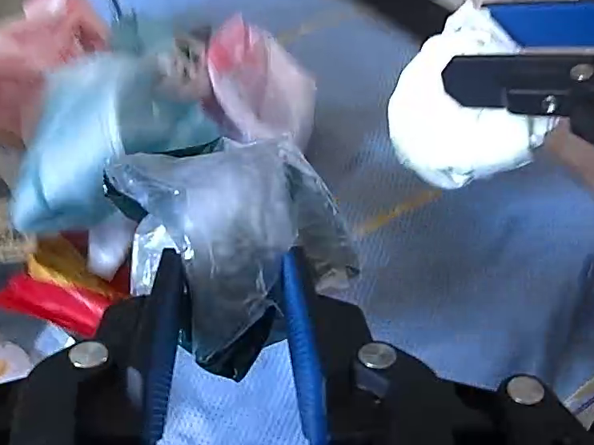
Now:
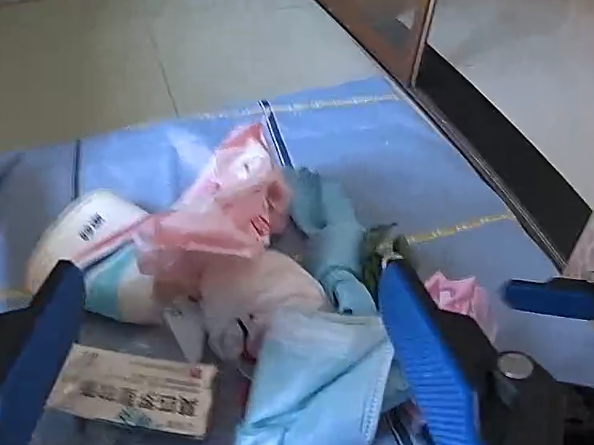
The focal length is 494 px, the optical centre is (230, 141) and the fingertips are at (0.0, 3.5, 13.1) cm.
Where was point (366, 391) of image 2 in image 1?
[104, 109]
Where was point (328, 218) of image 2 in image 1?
[145, 45]
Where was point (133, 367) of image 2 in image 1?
out of view
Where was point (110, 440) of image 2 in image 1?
out of view
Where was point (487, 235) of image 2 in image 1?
[328, 32]
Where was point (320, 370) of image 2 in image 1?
[70, 111]
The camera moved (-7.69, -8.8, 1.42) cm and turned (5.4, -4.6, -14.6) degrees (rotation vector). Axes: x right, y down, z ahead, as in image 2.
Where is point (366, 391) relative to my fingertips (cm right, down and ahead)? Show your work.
In image 1: (104, 109)
Lens distortion: too large to triangulate
Estimated depth ≈ 16.2 cm
Right of the camera ≈ 5.1 cm
Down from the camera ≈ 9.3 cm
Offset = (right, down, depth) − fingertips = (5.1, 9.3, 16.2) − (0.0, 3.5, 13.1) = (5.1, 5.8, 3.1) cm
Would closing now pinch that exact spot? no
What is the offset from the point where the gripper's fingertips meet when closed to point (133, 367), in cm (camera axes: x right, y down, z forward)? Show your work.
In image 1: out of view, so can't triangulate
Estimated depth ≈ 23.1 cm
Right of the camera ≈ -5.0 cm
Down from the camera ≈ 11.7 cm
Offset = (right, down, depth) − fingertips = (-5.0, 11.7, 23.1) − (0.0, 3.5, 13.1) = (-5.0, 8.2, 10.0) cm
Would closing now pinch that exact spot? no
